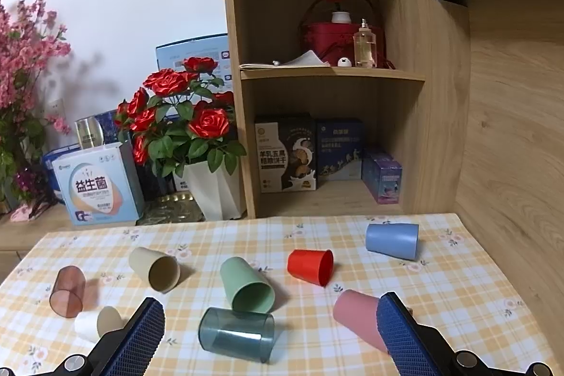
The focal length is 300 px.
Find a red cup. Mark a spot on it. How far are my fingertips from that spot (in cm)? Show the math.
Where the fingertips would meet: at (270, 305), depth ≈ 12.9 cm
Red cup: at (311, 266), depth ≈ 48.8 cm
Ahead = object depth - fingertip depth = 48.8 - 12.9 = 35.9 cm
Right of the fingertips ≈ 7.2 cm
Down from the fingertips ≈ 3.4 cm
Total distance = sqrt(ahead^2 + right^2 + down^2) = sqrt(35.9^2 + 7.2^2 + 3.4^2) = 36.8 cm
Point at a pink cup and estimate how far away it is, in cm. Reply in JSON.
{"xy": [357, 320], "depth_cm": 38.6}
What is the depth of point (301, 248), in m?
0.62
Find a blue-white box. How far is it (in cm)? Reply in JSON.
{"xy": [98, 193], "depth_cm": 79.2}
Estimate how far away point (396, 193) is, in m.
0.79
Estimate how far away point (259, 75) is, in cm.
54.7
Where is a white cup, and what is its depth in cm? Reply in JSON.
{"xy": [98, 323], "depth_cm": 38.0}
